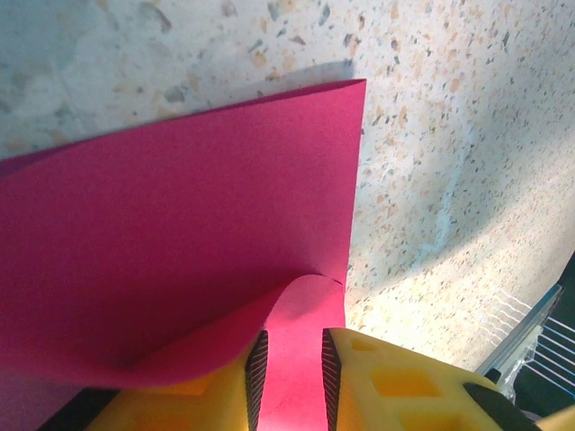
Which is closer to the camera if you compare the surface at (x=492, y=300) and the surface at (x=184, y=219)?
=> surface at (x=184, y=219)
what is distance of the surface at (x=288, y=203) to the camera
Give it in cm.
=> 7.6
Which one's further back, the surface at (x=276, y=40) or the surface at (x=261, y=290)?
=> surface at (x=261, y=290)
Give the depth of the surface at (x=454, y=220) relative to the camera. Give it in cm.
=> 14.5
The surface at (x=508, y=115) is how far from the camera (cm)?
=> 13.5
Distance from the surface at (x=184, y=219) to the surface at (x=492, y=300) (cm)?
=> 26.6
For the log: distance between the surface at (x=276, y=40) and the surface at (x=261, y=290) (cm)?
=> 5.3
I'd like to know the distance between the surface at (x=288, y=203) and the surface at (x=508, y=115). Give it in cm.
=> 11.1
